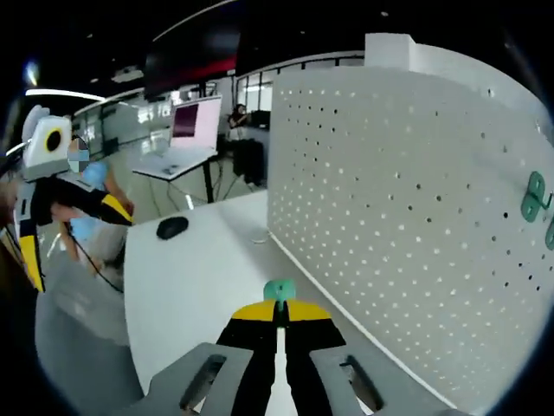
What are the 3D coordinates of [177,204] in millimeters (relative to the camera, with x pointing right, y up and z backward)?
(-1313, 131, -2080)

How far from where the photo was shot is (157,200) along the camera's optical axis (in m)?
2.057

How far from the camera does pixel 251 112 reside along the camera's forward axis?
2.669 meters

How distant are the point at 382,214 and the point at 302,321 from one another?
168 mm

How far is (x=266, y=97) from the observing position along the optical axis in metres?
4.492

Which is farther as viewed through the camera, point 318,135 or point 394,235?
point 318,135

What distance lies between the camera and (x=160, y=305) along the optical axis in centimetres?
26.5

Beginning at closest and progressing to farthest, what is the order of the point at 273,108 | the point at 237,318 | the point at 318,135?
the point at 237,318
the point at 318,135
the point at 273,108

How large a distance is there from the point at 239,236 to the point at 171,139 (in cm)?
69.2

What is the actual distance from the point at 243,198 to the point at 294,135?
0.381 m

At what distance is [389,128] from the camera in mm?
154

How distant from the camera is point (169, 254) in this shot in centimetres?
38.0

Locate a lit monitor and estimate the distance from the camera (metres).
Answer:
(192,120), 0.684 metres

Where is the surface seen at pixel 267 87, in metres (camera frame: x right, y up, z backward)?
(-0.374, 3.627, -4.365)

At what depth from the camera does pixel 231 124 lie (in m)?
3.350

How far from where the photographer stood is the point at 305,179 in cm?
30.1

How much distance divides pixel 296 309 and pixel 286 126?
298 mm

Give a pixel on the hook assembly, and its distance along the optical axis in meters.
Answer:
(279, 289), 0.126 meters

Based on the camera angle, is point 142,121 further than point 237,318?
Yes
